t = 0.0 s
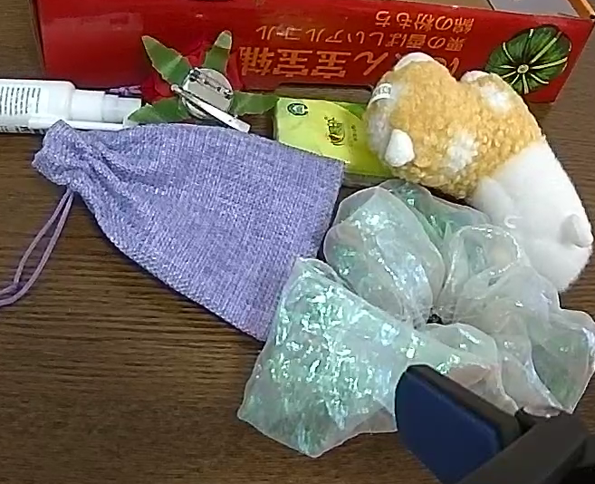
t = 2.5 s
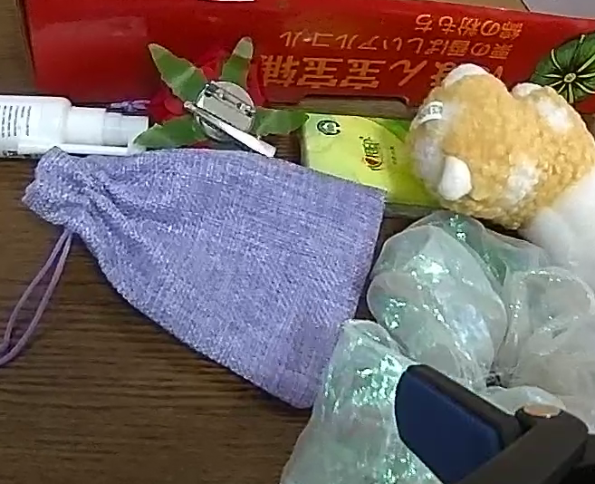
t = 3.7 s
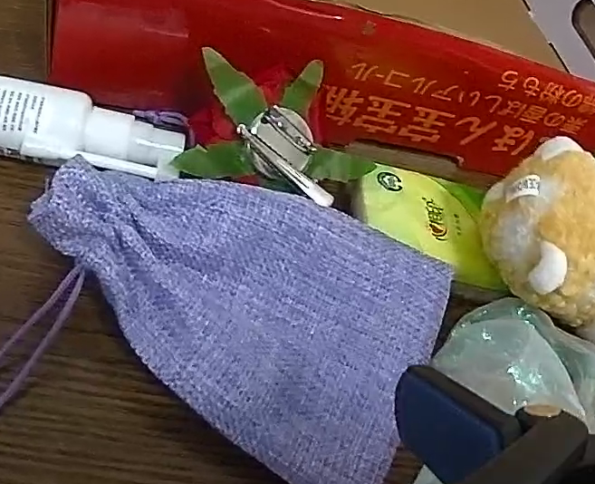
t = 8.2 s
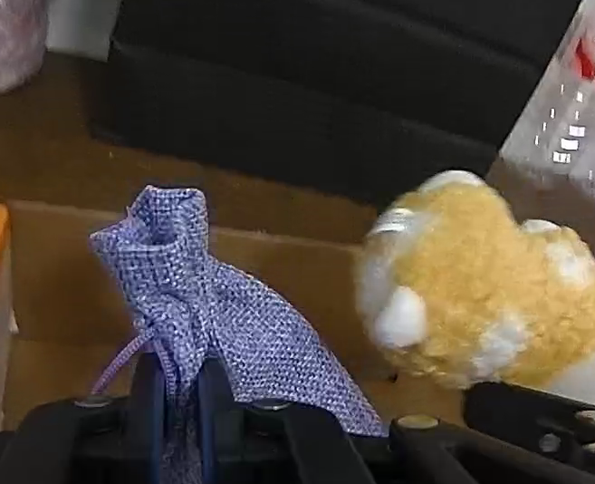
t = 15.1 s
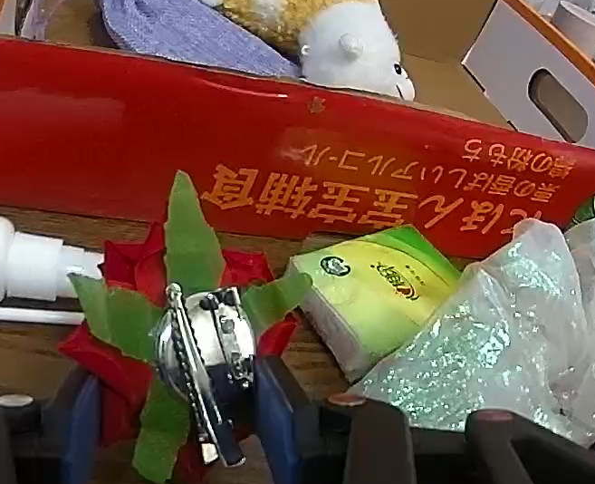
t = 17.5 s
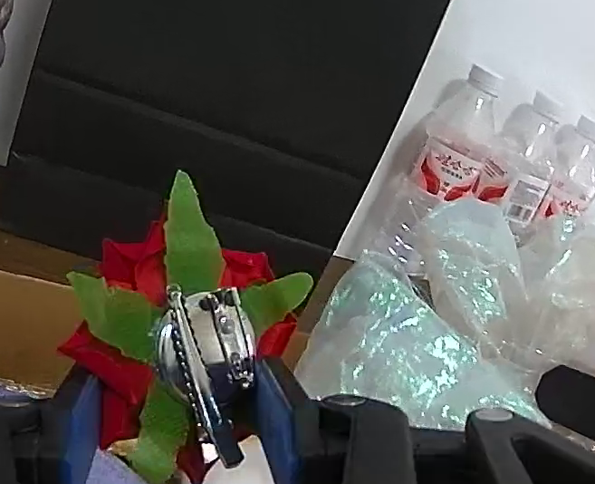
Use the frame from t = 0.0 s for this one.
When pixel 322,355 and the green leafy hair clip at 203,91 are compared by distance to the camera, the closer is pixel 322,355.
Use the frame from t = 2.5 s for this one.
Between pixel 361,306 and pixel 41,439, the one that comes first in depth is pixel 41,439.
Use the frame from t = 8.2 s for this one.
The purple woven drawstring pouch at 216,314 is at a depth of 15.0 cm.
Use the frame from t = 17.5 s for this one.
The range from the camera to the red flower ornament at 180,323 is 13.8 cm.
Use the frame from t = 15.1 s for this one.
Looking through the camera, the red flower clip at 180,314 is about 14.2 cm away.
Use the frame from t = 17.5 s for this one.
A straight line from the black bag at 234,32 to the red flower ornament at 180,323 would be 33.2 cm long.
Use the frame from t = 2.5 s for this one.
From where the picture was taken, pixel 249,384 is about 25.3 cm away.
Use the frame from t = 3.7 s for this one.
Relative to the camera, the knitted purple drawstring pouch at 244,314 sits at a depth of 21.3 cm.
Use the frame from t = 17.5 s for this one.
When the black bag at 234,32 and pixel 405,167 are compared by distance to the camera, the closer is the black bag at 234,32.
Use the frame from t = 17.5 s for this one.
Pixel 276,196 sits 49.2 cm from the camera.
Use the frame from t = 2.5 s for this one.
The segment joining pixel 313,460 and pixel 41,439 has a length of 9.9 cm.
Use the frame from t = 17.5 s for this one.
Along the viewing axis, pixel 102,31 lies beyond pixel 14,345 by 7.9 cm.
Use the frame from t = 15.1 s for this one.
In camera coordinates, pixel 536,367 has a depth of 19.2 cm.
